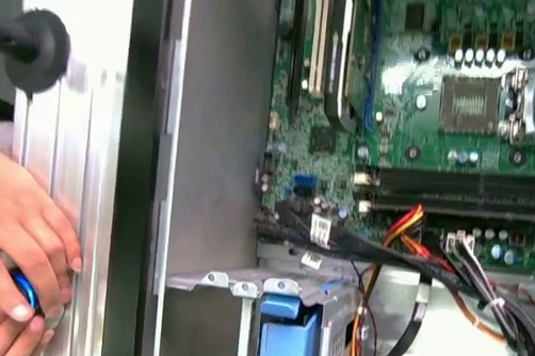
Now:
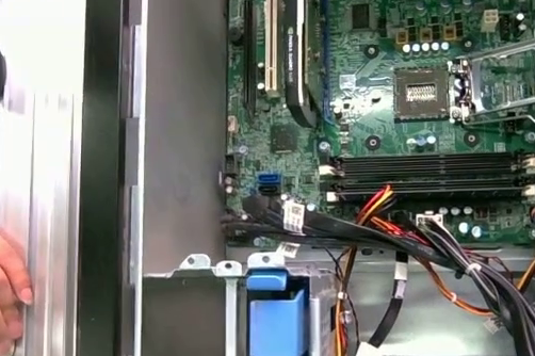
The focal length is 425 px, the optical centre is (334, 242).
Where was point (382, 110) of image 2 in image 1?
[426, 119]
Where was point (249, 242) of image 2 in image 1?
[280, 242]
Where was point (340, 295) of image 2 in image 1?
[359, 310]
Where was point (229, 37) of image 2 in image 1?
[279, 31]
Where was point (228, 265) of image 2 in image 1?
[245, 286]
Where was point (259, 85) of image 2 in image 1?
[303, 84]
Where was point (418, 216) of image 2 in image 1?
[449, 237]
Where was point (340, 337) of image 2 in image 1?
[355, 351]
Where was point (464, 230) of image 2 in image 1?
[496, 255]
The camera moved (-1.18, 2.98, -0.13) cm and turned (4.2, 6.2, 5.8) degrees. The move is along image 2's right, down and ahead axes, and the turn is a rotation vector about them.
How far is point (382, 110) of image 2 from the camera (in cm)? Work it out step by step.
Same point in image 1: (426, 119)
Lens distortion: small
With the camera's turn undone = (426, 119) rotated by (-4.2, -6.2, -5.8) degrees = (367, 148)
Parallax in y = 148 − 110 = 38 px
Pixels from centre = 148 − 242 = -94 px
Depth = (focal length × move down − pixels from centre × move ahead) / parallax = (425 × 2.98 − (-94) × (-0.13)) / 38 = (1266.5 − 12.22) / 38 = 1254.28 / 38 = 33.0 cm
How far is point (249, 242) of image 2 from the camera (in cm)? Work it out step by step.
Same point in image 1: (280, 242)
Lens distortion: small
With the camera's turn undone = (280, 242) rotated by (-4.2, -6.2, -5.8) degrees = (234, 281)
Parallax in y = 281 − 242 = 39 px
Pixels from centre = 281 − 242 = 39 px
Depth = (focal length × move down − pixels from centre × move ahead) / parallax = (425 × 2.98 − 39 × (-0.13)) / 39 = (1266.5 − (-5.07)) / 39 = 1271.57 / 39 = 32.6 cm
